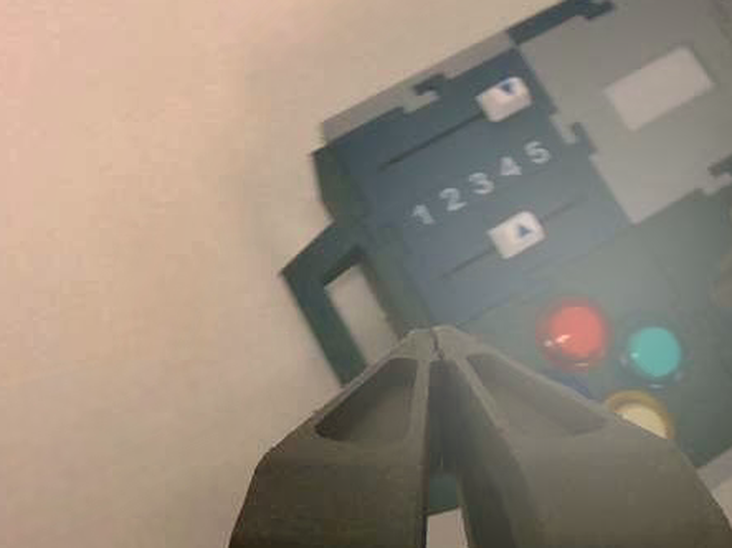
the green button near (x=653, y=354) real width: 25 mm
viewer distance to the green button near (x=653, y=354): 306 mm
